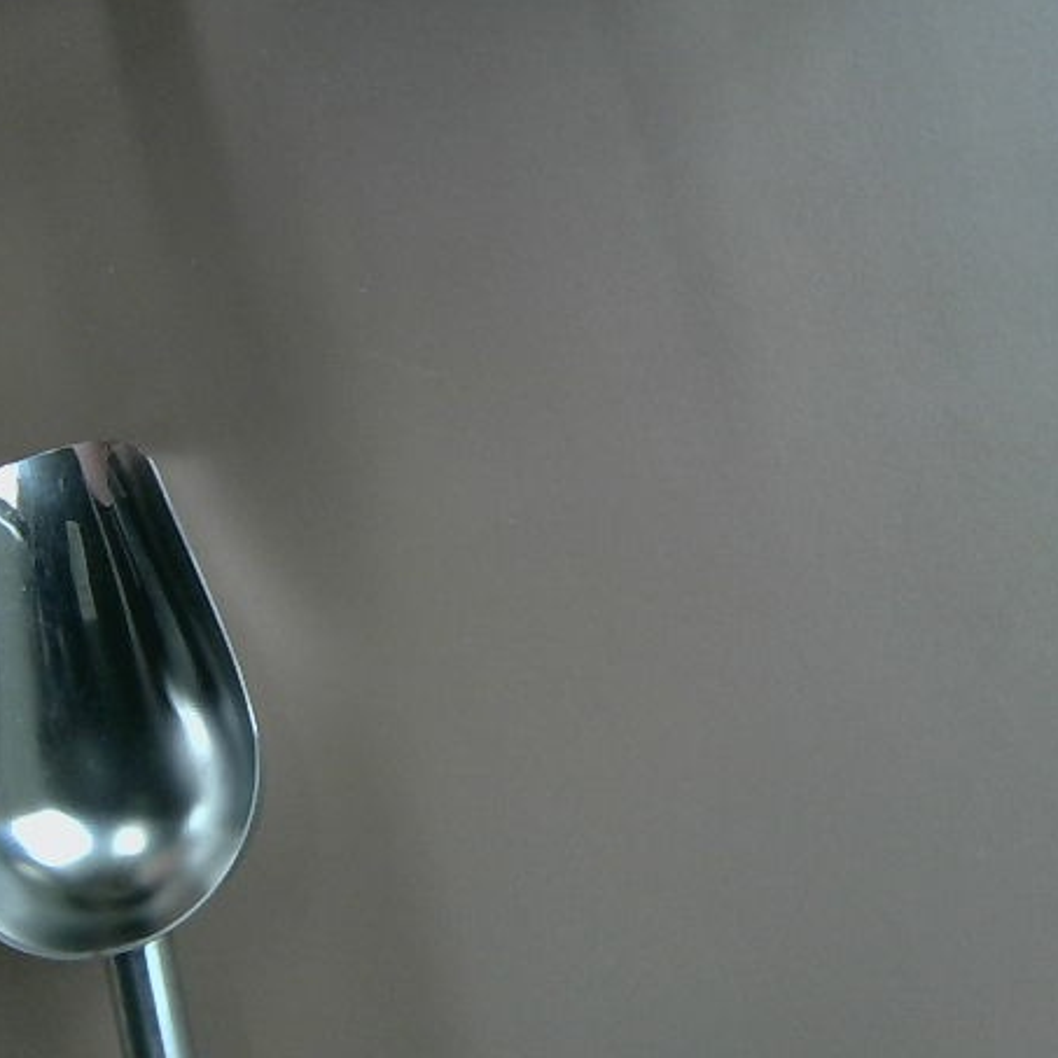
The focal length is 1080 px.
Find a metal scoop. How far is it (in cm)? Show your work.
Location: (92, 748)
Edge pixels: (91, 444), (91, 956)
Span in pixels = 956 - 444 = 512 px
Physical span ~ 14.8 cm
Depth = focal length * physical span / span in pixels = 1080 * 14.8 / 512 = 31.2 cm
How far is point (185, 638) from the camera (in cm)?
32.0
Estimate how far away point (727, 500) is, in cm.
33.4
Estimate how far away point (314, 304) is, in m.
0.336
